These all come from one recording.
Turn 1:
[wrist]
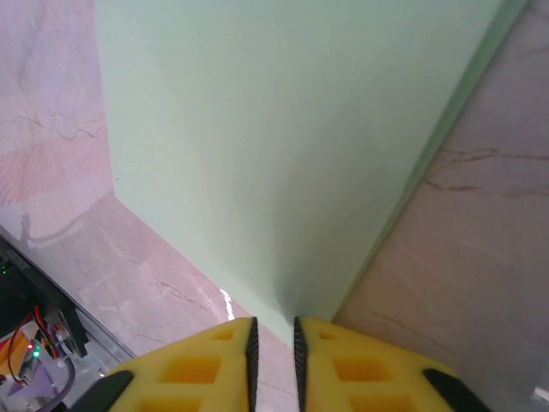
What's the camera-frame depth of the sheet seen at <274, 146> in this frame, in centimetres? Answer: 7.5 centimeters
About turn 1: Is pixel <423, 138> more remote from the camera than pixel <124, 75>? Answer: No
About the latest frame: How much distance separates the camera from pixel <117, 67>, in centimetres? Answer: 10.0 centimeters
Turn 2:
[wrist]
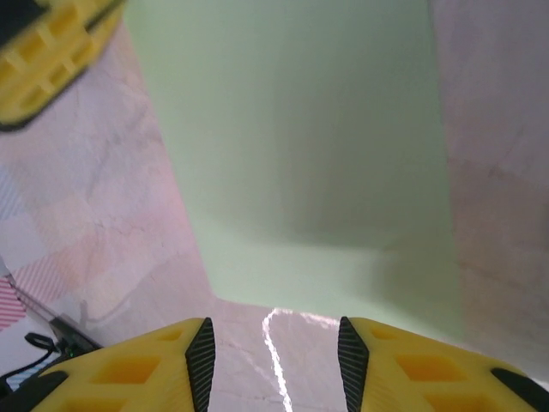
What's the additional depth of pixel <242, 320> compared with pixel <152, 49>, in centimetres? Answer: 3.7 centimeters
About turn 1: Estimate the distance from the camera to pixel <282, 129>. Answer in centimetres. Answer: 7.2 centimeters
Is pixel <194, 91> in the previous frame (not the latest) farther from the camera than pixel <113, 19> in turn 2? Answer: No
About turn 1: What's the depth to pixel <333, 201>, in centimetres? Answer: 7.1 centimeters
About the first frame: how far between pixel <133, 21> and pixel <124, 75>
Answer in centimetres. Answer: 1.8 centimeters
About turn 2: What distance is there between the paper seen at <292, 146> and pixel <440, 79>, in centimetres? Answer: 4.2 centimeters
